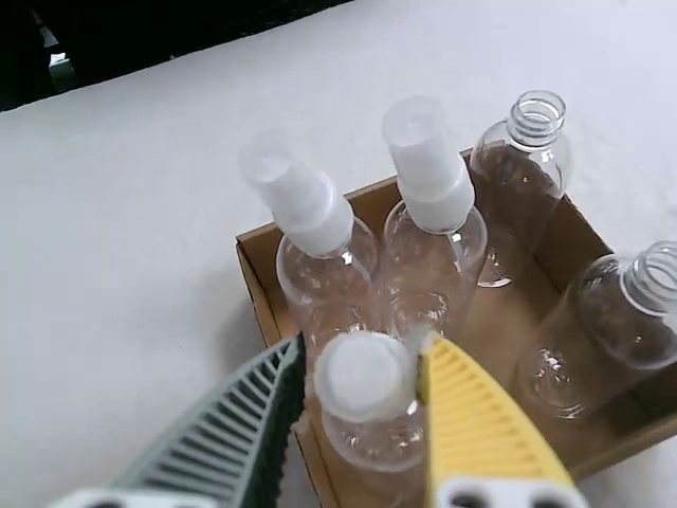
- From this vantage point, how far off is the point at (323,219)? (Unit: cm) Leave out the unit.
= 14.0
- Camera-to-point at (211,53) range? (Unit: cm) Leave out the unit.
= 40.0
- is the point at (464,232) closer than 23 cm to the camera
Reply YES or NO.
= YES
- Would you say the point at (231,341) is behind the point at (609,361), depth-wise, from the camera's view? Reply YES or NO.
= YES
